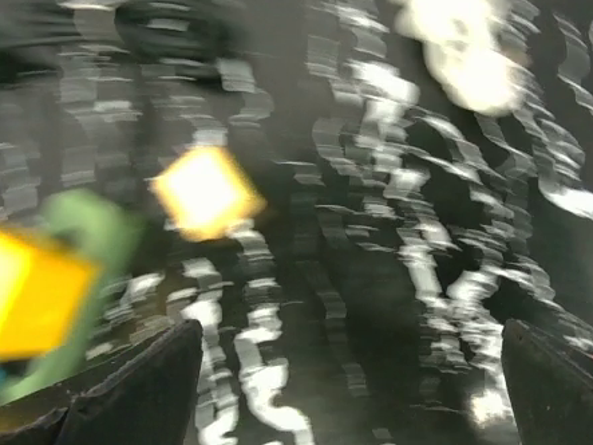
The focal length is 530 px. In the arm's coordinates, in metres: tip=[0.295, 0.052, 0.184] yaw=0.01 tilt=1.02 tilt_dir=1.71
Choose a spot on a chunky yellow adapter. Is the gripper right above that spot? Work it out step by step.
Chunky yellow adapter: at (4, 290)
Going straight down, the gripper lands at: (412, 335)
Gap right in the picture ≈ -0.199 m
Gap up in the picture ≈ 0.023 m
Picture right, in the arm's axes = (cos(yaw), sin(yaw)) = (cos(0.01), sin(0.01)) = (1.000, 0.010)
Picture up, in the arm's axes = (-sin(yaw), cos(yaw)) = (-0.010, 1.000)
Move = gap right × picture right + gap up × picture up = -0.199 × (1.000, 0.010) + 0.023 × (-0.010, 1.000) = (-0.199, 0.021) m
Target = tip + move = (0.295, 0.052) + (-0.199, 0.021) = (0.096, 0.073) m
Length of the move = √((-0.199)² + 0.021²) = 0.200 m
Lined up (within 0.02 m)? 0.200 ≥ 0.02, so no
